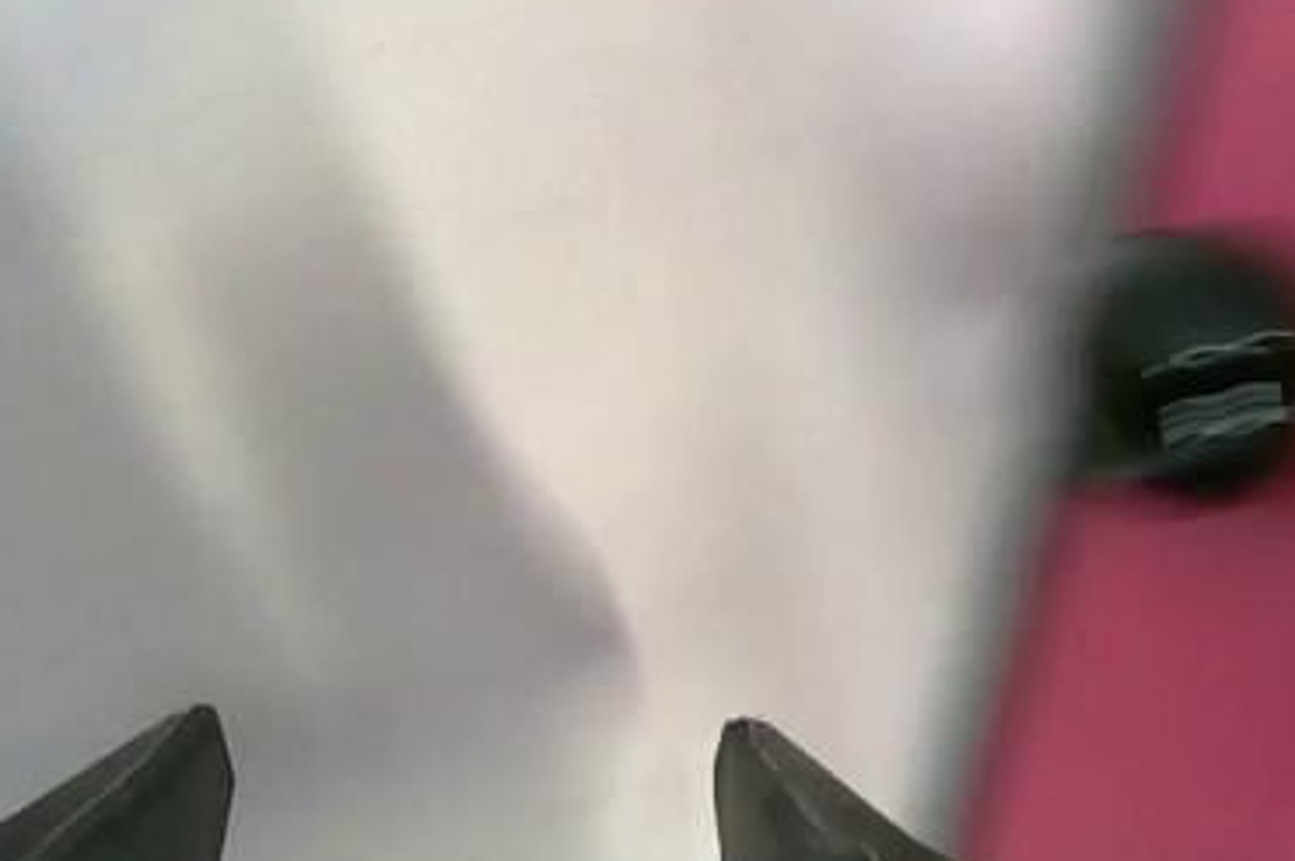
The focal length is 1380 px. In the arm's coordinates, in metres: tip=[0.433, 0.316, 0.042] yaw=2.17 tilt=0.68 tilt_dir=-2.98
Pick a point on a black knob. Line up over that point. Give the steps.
Black knob: pixel (1188, 369)
Spot straight below the gripper: (429, 696)
Gap right in the image ≈ 0.073 m
Gap up in the image ≈ 0.041 m
Image right, in the arm's axes = (cos(yaw), sin(yaw)) = (cos(2.17), sin(2.17)) = (-0.564, 0.826)
Image up, in the arm's axes = (-sin(yaw), cos(yaw)) = (-0.826, -0.564)
Move = gap right × image right + gap up × image up = 0.073 × (-0.564, 0.826) + 0.041 × (-0.826, -0.564) = (-0.075, 0.037) m
New position = tip + move = (0.433, 0.316) + (-0.075, 0.037) = (0.358, 0.353) m
Distance to move = √((-0.075)² + 0.037²) = 0.084 m
Lined up before the move (within 0.02 m)? 0.084 ≥ 0.02, so no
